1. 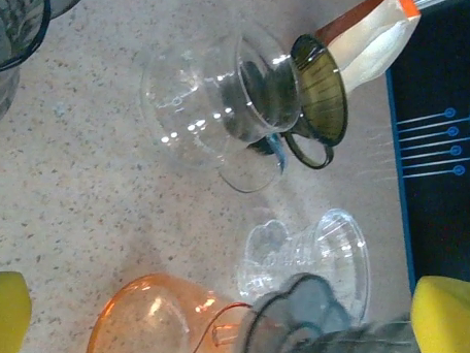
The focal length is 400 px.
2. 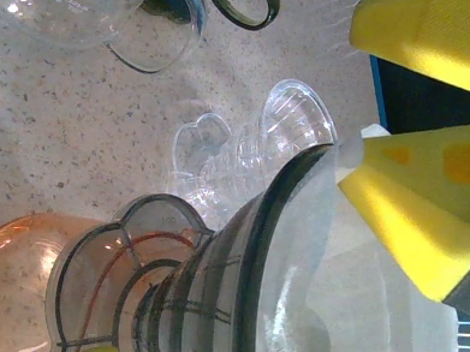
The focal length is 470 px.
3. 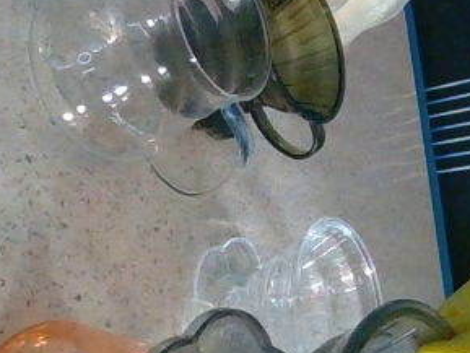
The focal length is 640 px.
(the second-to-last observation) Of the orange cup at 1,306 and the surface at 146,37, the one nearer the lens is the orange cup at 1,306.
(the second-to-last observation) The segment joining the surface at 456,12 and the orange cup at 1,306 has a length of 0.21 m.
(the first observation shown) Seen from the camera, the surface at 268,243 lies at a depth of 0.40 m.
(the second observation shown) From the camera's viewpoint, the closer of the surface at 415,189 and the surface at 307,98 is the surface at 415,189.
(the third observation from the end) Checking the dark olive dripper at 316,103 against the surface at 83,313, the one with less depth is the surface at 83,313.
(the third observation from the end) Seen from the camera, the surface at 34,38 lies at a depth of 0.15 m.
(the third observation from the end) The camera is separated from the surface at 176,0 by 0.36 m.
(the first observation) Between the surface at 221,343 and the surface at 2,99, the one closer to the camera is the surface at 2,99.
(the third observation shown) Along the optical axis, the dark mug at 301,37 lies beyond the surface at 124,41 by 0.14 m.
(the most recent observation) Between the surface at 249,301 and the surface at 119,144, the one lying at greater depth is the surface at 249,301.
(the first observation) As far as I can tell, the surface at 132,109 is 0.30 m from the camera.
